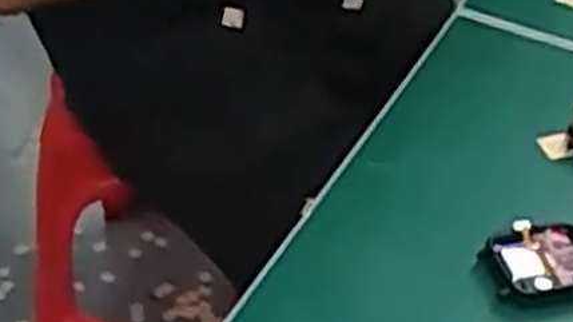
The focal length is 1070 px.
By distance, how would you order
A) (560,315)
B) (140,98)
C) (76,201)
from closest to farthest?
1. (560,315)
2. (140,98)
3. (76,201)

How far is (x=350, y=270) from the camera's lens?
463 mm

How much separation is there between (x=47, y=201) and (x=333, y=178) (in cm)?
61.7

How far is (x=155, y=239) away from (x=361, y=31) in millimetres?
600

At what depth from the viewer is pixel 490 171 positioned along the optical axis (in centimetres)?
51.7

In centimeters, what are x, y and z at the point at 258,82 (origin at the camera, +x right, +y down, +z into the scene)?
(-2.3, -6.3, 86.2)

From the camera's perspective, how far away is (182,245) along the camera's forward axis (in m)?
1.407

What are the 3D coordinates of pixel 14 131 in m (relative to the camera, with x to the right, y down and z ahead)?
(-0.412, -0.045, 1.604)

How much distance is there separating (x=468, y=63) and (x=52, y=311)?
2.344 feet

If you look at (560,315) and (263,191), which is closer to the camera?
(560,315)

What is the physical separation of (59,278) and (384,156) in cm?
67.8

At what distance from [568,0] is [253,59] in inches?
11.88

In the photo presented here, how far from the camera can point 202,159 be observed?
85.1cm

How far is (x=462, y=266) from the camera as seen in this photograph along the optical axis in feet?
1.541

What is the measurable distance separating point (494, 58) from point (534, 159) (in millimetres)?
87

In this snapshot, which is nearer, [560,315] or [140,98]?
[560,315]

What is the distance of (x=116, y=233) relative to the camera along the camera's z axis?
1.434m

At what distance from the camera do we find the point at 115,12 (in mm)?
805

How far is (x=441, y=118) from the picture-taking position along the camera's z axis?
54.7cm

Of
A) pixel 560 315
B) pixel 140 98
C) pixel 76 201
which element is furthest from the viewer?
pixel 76 201

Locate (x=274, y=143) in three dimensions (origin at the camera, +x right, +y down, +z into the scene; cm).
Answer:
(-1.0, -1.4, 85.9)

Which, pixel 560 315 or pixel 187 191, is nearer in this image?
pixel 560 315

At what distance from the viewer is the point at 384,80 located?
905mm
